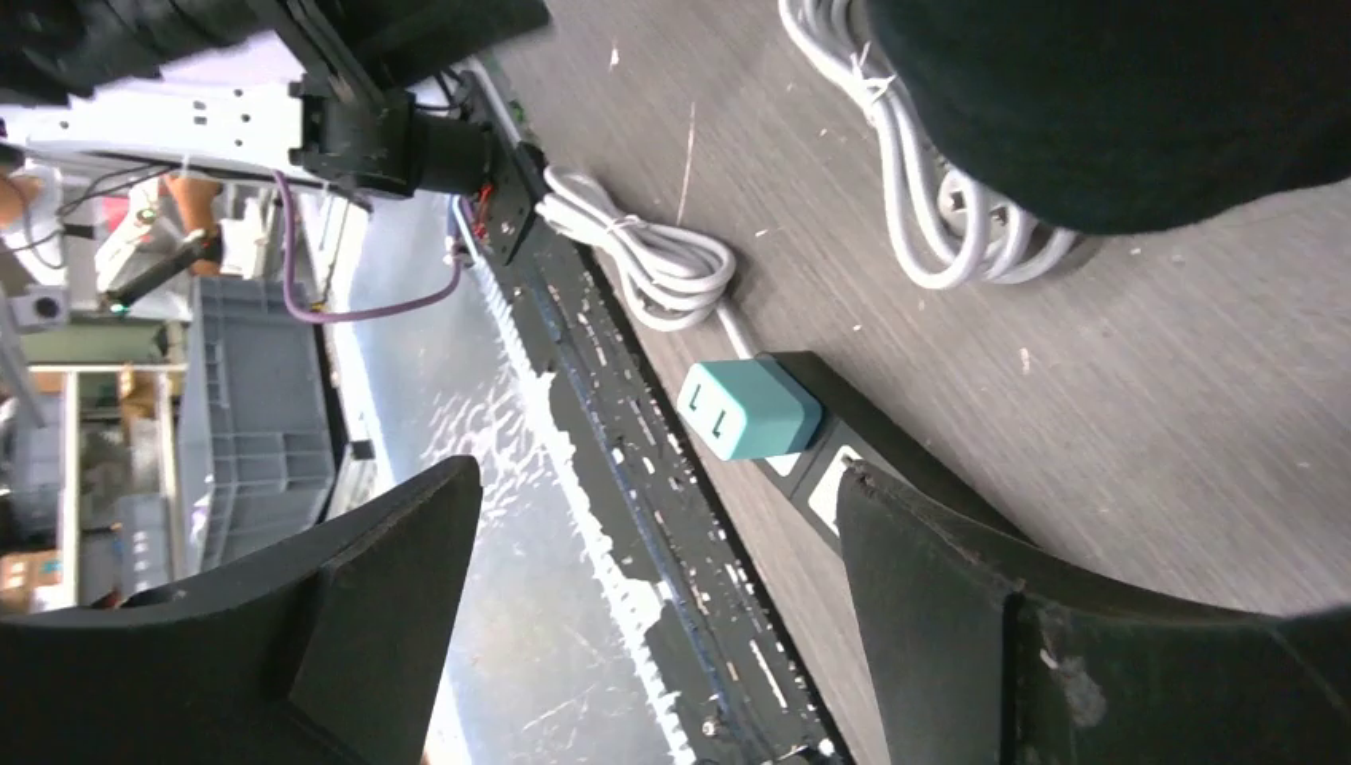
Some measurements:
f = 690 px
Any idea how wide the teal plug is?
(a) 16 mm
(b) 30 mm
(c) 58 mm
c
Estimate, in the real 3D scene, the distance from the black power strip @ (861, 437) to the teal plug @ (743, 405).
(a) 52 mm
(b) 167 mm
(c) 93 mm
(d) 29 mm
a
